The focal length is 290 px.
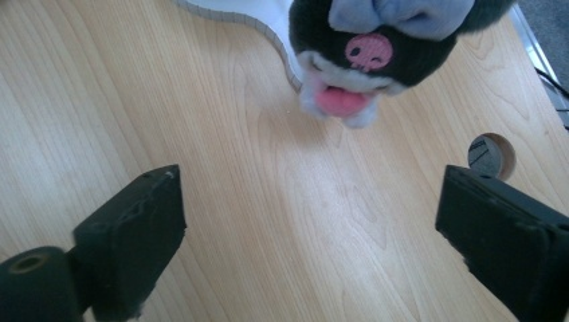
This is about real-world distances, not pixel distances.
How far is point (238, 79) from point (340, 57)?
0.137m

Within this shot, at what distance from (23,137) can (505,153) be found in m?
0.432

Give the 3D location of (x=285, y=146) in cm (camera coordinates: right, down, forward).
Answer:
(0.1, -1.2, 25.6)

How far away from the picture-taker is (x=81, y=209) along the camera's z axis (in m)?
0.237

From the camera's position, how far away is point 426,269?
260 millimetres

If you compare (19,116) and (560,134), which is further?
(560,134)

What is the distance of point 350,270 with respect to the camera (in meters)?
0.254

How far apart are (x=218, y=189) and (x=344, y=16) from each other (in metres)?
0.173

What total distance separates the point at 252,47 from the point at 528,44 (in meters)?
0.273

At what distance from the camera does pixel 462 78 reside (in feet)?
0.909

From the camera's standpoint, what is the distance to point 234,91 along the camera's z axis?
0.256 metres

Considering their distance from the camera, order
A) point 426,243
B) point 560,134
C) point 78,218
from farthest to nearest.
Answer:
point 560,134 → point 426,243 → point 78,218

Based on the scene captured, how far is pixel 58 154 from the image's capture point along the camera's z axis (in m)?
0.239

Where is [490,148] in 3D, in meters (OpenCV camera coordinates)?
(0.201, -0.012, 0.282)

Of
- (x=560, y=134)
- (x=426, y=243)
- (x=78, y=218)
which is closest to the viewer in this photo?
(x=78, y=218)

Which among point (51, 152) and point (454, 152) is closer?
point (51, 152)

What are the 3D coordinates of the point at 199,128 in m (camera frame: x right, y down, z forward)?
(-0.073, -0.028, 0.251)

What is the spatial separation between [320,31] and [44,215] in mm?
255

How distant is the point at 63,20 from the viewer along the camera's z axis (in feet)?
0.810

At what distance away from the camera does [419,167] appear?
0.266 metres

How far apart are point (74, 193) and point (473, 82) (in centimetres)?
37.0

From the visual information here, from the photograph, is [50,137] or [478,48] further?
[478,48]

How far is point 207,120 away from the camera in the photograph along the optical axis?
0.252 m
